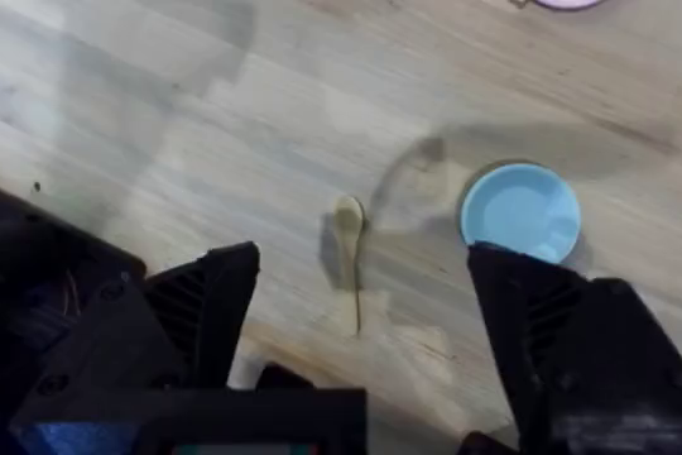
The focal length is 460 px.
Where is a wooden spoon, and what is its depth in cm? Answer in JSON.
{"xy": [349, 214], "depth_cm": 35.1}
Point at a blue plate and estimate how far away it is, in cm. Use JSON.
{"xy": [520, 210], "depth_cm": 32.5}
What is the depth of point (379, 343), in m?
0.369
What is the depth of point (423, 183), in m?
0.340
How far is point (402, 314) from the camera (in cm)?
36.1
